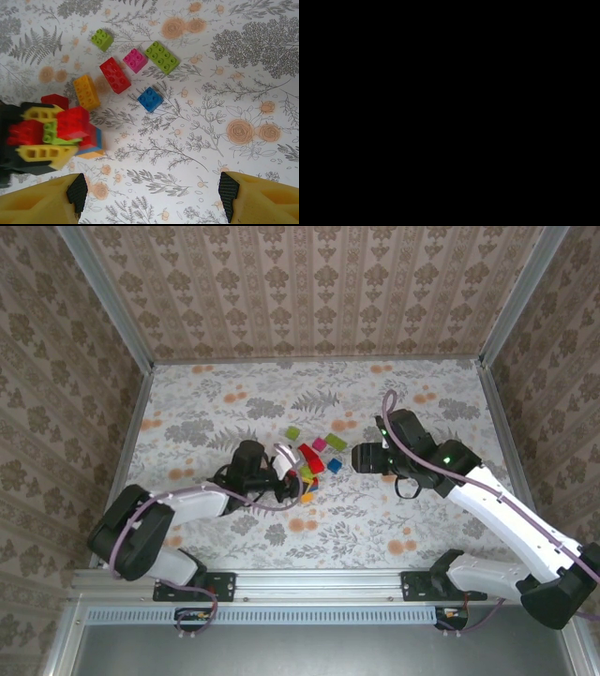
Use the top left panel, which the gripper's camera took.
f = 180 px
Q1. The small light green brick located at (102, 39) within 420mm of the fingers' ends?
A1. yes

